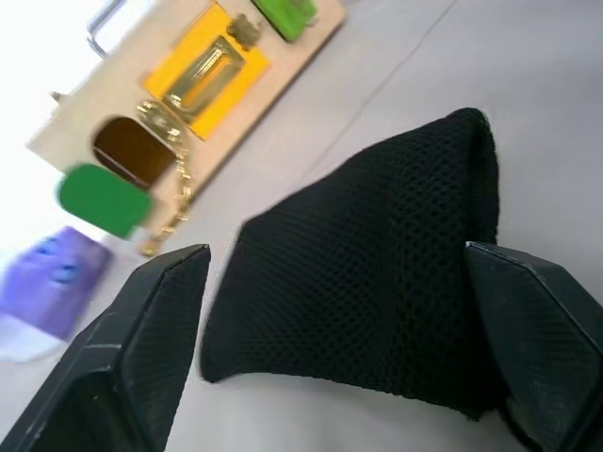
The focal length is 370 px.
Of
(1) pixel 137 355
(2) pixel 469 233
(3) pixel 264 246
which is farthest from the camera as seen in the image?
(3) pixel 264 246

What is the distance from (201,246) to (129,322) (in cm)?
3.9

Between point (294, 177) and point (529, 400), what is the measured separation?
210 millimetres

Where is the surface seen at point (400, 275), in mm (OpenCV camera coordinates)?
(29, 14, 108)

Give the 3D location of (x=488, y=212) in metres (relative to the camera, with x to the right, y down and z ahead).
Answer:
(0.053, -0.004, 0.106)

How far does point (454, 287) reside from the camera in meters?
0.094

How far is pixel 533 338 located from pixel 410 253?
42 millimetres

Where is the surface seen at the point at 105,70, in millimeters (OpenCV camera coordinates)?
(-177, -143, 334)

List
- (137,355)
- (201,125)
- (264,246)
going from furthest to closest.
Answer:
(201,125)
(264,246)
(137,355)

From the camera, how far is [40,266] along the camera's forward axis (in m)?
0.414

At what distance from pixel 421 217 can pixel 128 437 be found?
0.292 feet

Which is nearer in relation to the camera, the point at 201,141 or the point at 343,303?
the point at 343,303

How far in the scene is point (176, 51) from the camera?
1.163 feet

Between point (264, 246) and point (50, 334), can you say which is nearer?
point (264, 246)

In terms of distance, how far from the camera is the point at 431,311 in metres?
0.094

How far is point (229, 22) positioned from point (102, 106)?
0.149 meters

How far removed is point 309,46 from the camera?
410 millimetres

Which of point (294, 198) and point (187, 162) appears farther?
point (187, 162)

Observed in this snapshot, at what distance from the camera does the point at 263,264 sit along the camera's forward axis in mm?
189

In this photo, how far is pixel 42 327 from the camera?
1.269ft

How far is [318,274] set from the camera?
0.505 feet

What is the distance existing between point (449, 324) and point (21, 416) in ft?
0.278

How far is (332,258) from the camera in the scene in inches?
5.99
